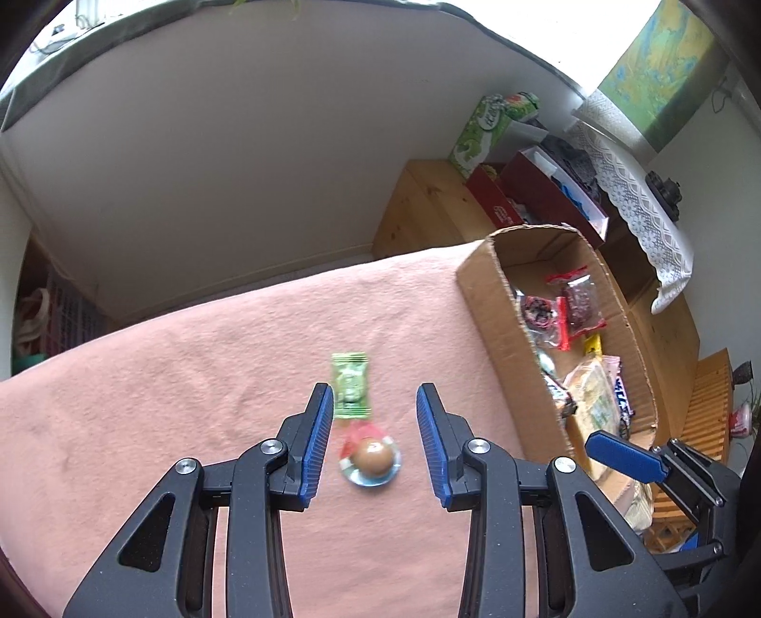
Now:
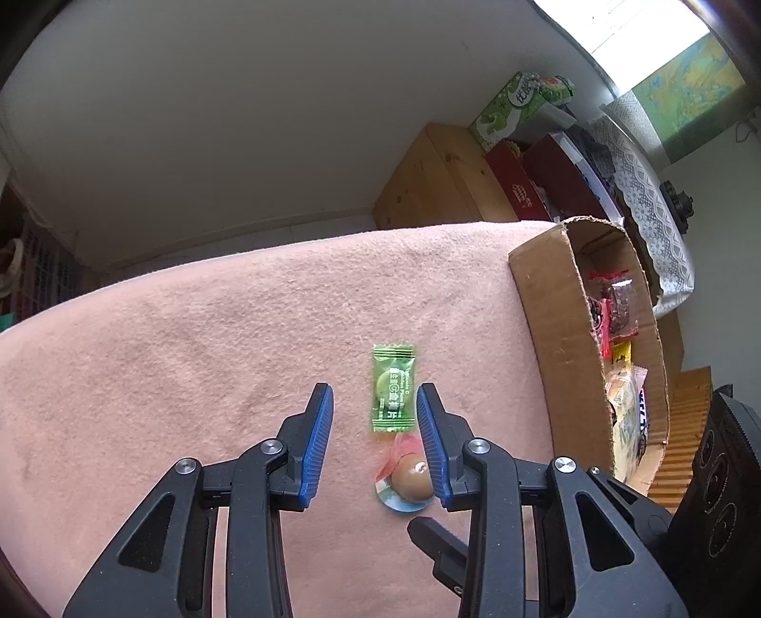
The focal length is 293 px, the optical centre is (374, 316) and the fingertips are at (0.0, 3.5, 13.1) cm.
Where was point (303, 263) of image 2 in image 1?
[279, 299]
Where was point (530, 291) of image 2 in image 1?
[473, 300]
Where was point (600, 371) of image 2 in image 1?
[535, 360]
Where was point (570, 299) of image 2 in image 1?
[500, 301]
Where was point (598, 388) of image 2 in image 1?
[537, 375]
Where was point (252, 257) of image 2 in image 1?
[243, 297]
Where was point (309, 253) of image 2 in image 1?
[283, 291]
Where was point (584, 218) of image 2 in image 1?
[517, 227]
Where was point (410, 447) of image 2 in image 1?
[368, 432]
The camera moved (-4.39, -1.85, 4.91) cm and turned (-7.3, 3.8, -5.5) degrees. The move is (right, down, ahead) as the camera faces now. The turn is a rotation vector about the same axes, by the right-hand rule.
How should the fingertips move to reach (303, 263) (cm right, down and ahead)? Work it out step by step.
In image 1: (279, 299)
Lens distortion: small
With the camera's turn undone = (279, 299) rotated by (7.3, -3.8, 5.5) degrees = (259, 250)
Shift in x = 259 - 303 = -44 px
Pixels from centre = 259 - 374 = -115 px
Depth = (focal length * move right - pixels from centre * move ahead) / shift = (293 * (-4.39) - (-115) * 4.91) / (-44) = (-1286.27 - (-564.65)) / (-44) = -721.62 / (-44) = 16.4 cm
Right of the camera ≈ -4.2 cm
Down from the camera ≈ -3.1 cm
From the fingertips = (right, down, depth) - fingertips = (-4.2, -3.1, 16.4) - (0.0, 3.5, 13.1) = (-4.2, -6.6, 3.3) cm
Would closing now pinch that exact spot? no
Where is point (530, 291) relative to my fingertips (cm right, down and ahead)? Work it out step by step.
In image 1: (473, 300)
Lens distortion: too large to triangulate
Depth ≈ 19.7 cm
Right of the camera ≈ 11.6 cm
Down from the camera ≈ -1.9 cm
From the fingertips = (right, down, depth) - fingertips = (11.6, -1.9, 19.7) - (0.0, 3.5, 13.1) = (11.6, -5.4, 6.6) cm
Would closing now pinch that exact spot? no
